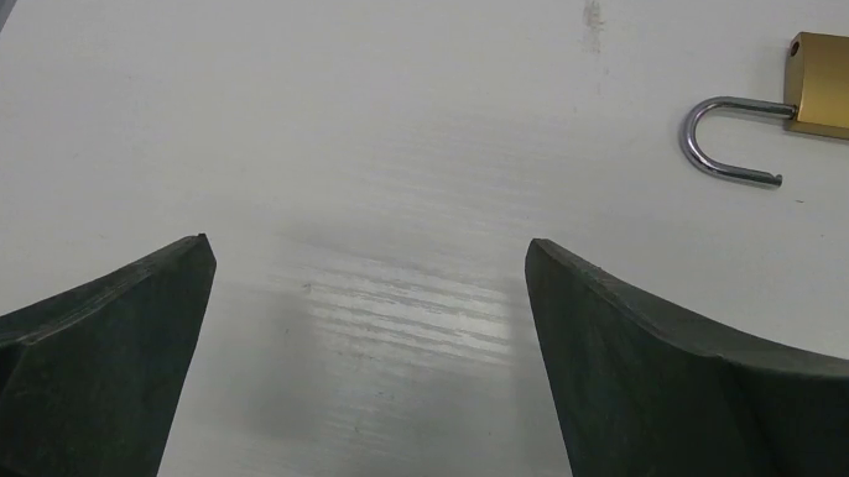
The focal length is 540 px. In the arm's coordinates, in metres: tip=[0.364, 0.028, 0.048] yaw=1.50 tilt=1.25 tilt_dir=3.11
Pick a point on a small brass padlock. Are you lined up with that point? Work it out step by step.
Small brass padlock: pixel (844, 72)
Going straight down, the gripper lands at: (390, 275)
Gap right in the image ≈ 0.157 m
Gap up in the image ≈ 0.064 m
Image right, in the arm's axes = (cos(yaw), sin(yaw)) = (cos(1.50), sin(1.50)) = (0.071, 0.997)
Image up, in the arm's axes = (-sin(yaw), cos(yaw)) = (-0.997, 0.071)
Move = gap right × image right + gap up × image up = 0.157 × (0.071, 0.997) + 0.064 × (-0.997, 0.071) = (-0.053, 0.161) m
Goal = tip + move = (0.364, 0.028) + (-0.053, 0.161) = (0.311, 0.189) m
Distance to move = √((-0.053)² + 0.161²) = 0.169 m
Lined up (within 0.02 m)? 0.169 ≥ 0.02, so no
